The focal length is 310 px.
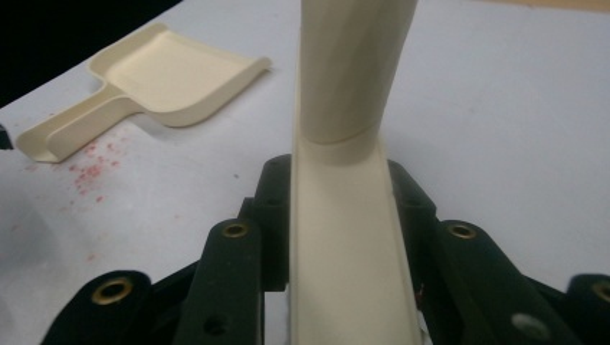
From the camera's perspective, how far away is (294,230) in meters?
0.078

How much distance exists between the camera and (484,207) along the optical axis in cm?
16.2

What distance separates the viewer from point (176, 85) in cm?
28.7

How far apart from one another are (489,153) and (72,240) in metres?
0.260

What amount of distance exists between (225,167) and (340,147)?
135mm

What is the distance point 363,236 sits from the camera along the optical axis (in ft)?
0.254

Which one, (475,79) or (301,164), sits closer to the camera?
(301,164)

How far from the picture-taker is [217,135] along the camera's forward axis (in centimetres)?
23.4

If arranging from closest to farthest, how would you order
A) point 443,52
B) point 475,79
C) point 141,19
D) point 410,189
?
point 410,189
point 475,79
point 443,52
point 141,19

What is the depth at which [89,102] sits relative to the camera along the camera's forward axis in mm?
262

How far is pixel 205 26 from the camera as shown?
35.9 cm

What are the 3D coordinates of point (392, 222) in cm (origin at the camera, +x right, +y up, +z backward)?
(2.2, -1.3, -8.0)

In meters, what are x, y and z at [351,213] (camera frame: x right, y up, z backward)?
(0.012, -0.011, -0.082)

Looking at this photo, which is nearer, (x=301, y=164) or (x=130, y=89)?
(x=301, y=164)

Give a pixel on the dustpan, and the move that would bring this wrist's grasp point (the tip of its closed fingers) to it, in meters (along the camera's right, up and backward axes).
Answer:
(169,75), offset (-0.140, 0.100, -0.188)

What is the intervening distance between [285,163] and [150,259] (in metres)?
0.120

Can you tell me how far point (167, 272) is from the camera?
0.168m

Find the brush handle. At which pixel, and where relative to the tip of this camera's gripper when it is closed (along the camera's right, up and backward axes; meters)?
[346,222], offset (0.002, -0.006, 0.032)

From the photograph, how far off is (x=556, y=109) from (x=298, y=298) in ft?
0.708
